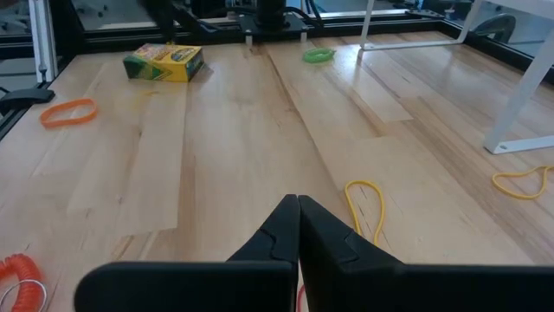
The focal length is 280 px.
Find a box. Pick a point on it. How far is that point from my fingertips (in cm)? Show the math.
Where the fingertips would meet: at (301, 205), depth ≈ 10.9 cm
Box: at (160, 61), depth ≈ 40.1 cm
Forward = object depth − fingertip depth = 40.1 − 10.9 = 29.2 cm
Right of the fingertips ≈ -17.5 cm
Down from the fingertips ≈ -15.6 cm
Straight-line distance = √(forward² + right² + down²) = √(29.2² + (-17.5)² + (-15.6)²) = 37.4 cm
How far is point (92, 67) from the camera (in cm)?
45.3
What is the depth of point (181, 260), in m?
0.20
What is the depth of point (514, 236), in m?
0.21
